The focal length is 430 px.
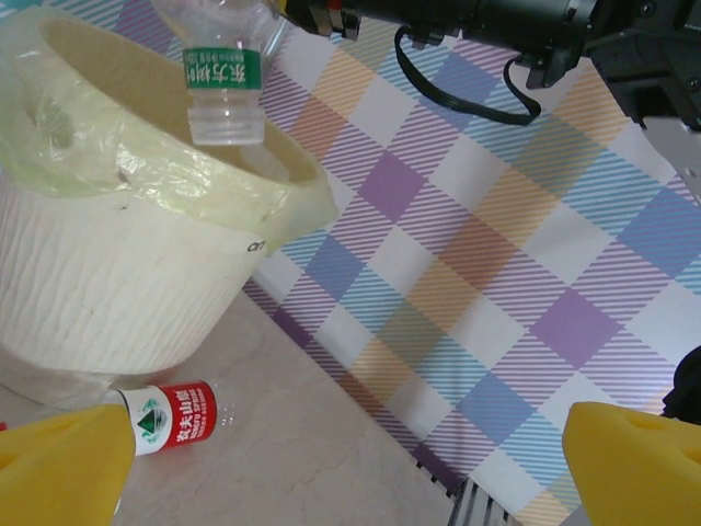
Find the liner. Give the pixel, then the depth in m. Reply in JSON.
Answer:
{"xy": [164, 164], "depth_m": 0.294}

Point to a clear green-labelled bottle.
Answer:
(225, 77)

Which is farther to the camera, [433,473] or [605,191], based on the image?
[433,473]

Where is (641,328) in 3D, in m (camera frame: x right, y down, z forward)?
(0.407, 0.087, 0.583)

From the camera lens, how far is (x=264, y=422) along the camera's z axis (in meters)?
0.54

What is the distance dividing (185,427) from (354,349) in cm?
39.6

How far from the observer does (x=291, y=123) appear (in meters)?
0.78

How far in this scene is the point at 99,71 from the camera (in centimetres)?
42.3

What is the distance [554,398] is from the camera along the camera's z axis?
639 mm

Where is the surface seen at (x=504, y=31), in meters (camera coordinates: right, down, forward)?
(0.077, -0.111, 0.204)

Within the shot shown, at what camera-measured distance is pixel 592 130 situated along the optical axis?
1.916ft

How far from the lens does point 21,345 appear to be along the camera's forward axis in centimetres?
37.2

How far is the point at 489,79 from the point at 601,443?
2.099 feet

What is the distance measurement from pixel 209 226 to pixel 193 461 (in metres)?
0.26

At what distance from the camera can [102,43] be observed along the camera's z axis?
0.41 metres

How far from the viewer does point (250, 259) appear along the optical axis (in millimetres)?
401

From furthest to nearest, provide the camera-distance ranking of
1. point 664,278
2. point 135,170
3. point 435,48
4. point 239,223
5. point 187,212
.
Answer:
point 435,48 > point 664,278 > point 239,223 > point 187,212 > point 135,170

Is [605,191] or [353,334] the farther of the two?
[353,334]

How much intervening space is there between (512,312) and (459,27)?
20.54 inches
